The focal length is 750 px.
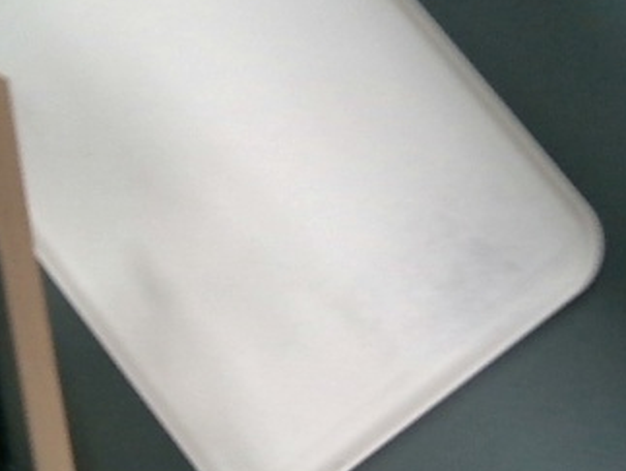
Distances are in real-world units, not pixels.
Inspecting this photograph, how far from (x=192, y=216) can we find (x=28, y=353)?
0.209m

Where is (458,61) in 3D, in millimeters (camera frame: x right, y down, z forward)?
(87, -105, 451)

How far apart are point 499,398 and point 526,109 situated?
172mm

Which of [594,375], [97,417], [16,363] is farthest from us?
[97,417]

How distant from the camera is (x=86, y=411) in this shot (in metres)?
0.468

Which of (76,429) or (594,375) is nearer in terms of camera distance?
(594,375)

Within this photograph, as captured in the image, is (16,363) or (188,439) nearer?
(16,363)

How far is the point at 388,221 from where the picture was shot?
451mm

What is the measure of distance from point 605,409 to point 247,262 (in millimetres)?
229

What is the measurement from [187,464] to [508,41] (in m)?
0.324

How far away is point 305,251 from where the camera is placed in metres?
0.456

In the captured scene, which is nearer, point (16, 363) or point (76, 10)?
point (16, 363)

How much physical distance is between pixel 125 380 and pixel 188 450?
5.9cm

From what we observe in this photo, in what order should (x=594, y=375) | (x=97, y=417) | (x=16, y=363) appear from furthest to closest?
(x=97, y=417), (x=594, y=375), (x=16, y=363)

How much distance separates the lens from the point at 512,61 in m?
0.448

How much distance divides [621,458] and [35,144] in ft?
1.332

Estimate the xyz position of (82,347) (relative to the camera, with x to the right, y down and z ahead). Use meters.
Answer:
(-0.146, 0.071, 0.470)

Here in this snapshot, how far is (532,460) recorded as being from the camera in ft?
1.438

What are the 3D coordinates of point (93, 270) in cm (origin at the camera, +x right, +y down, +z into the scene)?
(-13.8, 2.2, 46.9)

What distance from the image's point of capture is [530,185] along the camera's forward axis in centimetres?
44.4

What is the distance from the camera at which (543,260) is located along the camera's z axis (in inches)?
17.40

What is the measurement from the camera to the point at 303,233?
45.7 cm

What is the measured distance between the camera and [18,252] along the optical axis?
0.919 ft
